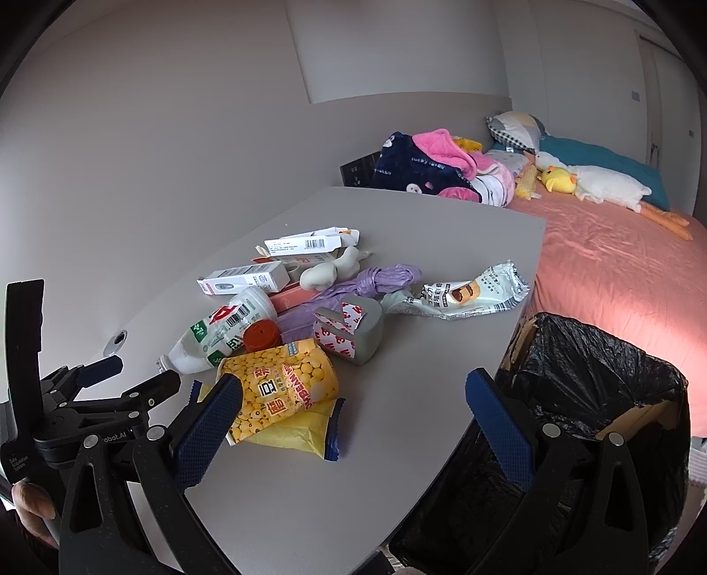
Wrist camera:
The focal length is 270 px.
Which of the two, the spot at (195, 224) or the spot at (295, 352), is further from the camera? The spot at (195, 224).
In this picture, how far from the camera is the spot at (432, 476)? 0.145 metres.
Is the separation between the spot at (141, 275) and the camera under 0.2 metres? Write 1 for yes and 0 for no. 0
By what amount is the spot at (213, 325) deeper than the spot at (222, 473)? 0.093 metres.
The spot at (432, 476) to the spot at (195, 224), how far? 0.511 metres.
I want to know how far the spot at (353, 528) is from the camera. 0.126 metres.
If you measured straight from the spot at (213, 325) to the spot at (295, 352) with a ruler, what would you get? 0.115 metres.
